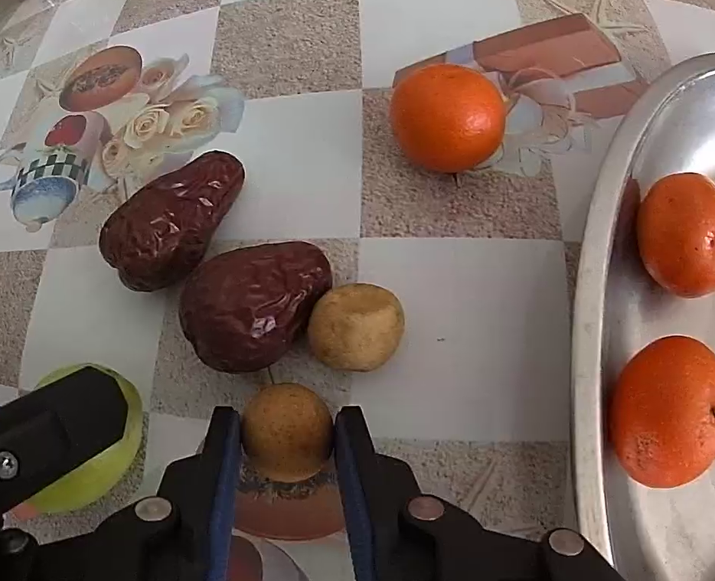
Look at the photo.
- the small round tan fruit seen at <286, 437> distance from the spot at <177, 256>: 62 millimeters
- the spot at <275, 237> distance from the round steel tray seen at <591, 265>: 97 millimeters
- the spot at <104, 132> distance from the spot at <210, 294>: 119 millimeters
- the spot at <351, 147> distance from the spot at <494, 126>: 52 millimeters
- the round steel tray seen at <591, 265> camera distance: 103 millimeters
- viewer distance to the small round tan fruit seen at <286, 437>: 112 millimeters
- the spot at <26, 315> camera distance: 156 millimeters
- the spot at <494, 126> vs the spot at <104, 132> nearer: the spot at <494, 126>
